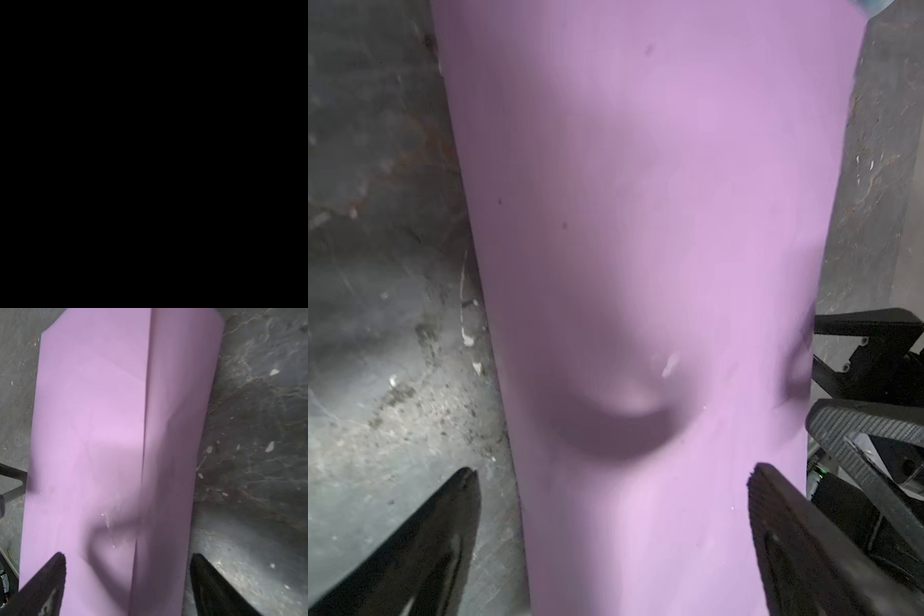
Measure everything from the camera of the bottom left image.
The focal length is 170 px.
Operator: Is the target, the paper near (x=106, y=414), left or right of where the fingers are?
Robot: Easy: left.
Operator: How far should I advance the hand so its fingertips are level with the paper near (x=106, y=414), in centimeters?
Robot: Still 3.3 cm.
